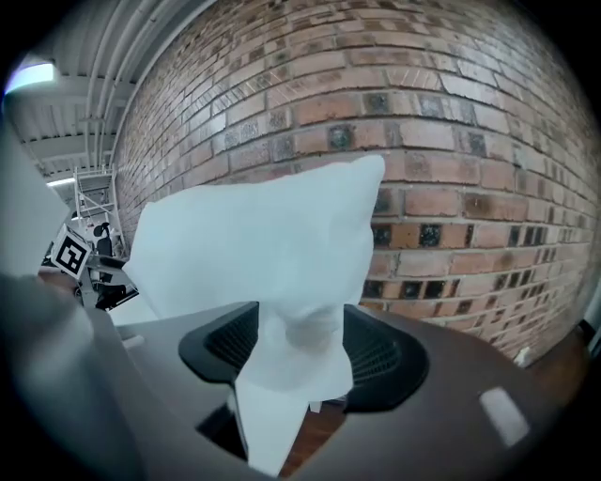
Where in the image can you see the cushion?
(253, 245)

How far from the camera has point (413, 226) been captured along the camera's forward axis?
217 millimetres

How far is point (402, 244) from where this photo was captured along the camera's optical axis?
23.2 centimetres

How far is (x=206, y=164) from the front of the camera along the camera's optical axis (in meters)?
0.336

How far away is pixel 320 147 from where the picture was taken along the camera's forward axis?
23.5 centimetres

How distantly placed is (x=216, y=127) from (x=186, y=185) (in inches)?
8.78

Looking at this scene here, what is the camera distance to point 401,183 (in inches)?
8.14

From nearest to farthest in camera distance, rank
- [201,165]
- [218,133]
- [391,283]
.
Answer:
[391,283]
[218,133]
[201,165]

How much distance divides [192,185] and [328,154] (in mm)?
425

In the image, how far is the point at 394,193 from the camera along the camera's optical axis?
21.5 cm

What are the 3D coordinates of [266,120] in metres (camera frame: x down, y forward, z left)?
(-0.244, 0.250, 0.074)

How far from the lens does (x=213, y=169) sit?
13.00 inches

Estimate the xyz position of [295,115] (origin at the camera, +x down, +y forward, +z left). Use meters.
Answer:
(-0.236, 0.229, 0.011)

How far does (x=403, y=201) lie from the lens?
213 millimetres

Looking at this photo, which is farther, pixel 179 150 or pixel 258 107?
pixel 179 150

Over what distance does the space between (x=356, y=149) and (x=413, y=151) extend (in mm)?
101

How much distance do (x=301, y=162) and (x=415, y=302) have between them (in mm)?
384

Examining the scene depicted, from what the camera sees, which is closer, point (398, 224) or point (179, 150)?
point (398, 224)
